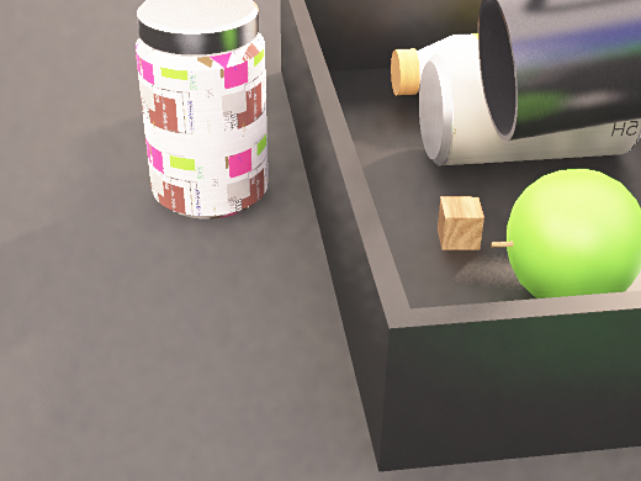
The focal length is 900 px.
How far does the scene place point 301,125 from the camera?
554mm

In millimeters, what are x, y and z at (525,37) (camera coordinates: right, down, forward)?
(98, -97, 433)

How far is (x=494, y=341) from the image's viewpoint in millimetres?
325

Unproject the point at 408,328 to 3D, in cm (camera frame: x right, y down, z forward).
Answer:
(3.1, 3.1, 31.6)

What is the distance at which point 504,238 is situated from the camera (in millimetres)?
487

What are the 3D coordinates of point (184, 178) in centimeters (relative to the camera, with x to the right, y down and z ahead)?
(-7.3, -3.3, 48.4)

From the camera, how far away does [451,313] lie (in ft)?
1.055

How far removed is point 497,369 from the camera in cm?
33.4

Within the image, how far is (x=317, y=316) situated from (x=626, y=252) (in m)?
0.145

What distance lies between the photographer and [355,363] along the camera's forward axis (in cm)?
39.9

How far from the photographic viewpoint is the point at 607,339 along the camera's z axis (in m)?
0.333

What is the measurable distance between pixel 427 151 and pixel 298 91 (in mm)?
87

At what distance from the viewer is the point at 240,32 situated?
450mm

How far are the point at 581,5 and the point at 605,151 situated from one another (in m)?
0.126

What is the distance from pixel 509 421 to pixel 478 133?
209 millimetres

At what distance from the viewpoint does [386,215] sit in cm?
50.4
